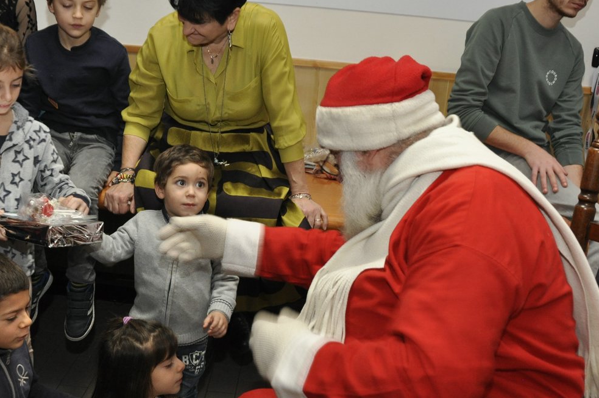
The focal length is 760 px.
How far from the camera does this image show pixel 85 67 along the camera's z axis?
3.39 meters

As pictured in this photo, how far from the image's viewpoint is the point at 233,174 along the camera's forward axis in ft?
10.9

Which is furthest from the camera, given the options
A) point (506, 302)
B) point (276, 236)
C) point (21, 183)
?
point (21, 183)

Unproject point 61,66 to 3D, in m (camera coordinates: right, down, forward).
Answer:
(-1.07, -0.60, 3.37)

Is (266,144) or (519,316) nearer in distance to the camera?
(519,316)

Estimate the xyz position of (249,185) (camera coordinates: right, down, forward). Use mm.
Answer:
(-216, -58, 3285)

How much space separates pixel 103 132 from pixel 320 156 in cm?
120

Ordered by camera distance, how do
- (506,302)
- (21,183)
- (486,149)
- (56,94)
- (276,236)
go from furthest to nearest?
(56,94), (21,183), (276,236), (486,149), (506,302)

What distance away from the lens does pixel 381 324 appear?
1795 millimetres

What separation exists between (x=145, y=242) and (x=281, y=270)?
3.02 ft

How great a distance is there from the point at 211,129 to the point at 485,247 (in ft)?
6.56

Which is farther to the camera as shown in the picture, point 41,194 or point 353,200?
point 41,194

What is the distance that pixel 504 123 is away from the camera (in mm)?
3682

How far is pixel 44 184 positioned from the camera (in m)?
2.96

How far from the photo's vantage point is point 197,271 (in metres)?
2.95

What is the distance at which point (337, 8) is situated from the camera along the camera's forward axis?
167 inches

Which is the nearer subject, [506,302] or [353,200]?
[506,302]

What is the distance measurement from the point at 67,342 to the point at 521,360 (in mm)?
2664

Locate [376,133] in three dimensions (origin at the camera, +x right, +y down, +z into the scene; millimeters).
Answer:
(188, -160, 1903)

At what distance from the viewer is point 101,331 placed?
13.0 ft

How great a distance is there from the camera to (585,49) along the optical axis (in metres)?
4.38

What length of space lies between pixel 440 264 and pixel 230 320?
2302 mm

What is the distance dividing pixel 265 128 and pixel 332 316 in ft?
5.80
